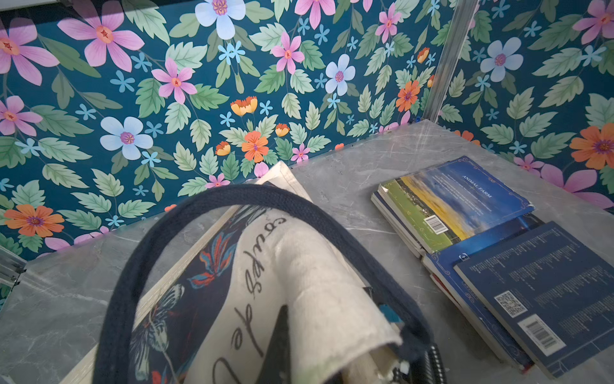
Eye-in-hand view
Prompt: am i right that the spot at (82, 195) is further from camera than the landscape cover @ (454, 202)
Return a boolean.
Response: True

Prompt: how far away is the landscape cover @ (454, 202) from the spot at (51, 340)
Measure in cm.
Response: 71.9 cm

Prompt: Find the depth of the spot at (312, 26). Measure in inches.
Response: 17.4 in

